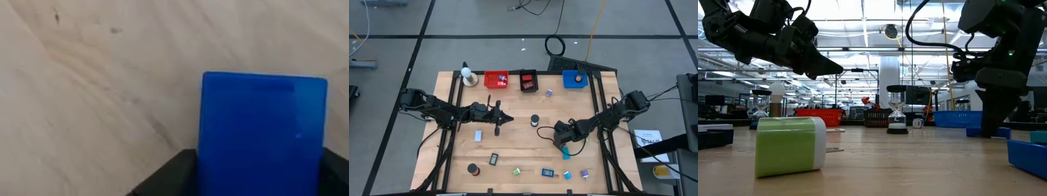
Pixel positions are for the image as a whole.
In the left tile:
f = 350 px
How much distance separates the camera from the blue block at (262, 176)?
Approximately 0.089 meters.
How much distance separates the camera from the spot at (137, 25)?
Approximately 0.111 meters.
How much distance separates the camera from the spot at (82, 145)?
Approximately 0.114 meters.
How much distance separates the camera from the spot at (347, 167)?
Approximately 0.085 meters.
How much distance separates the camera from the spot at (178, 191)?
Approximately 0.076 meters.
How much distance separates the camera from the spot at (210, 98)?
Approximately 0.092 meters.
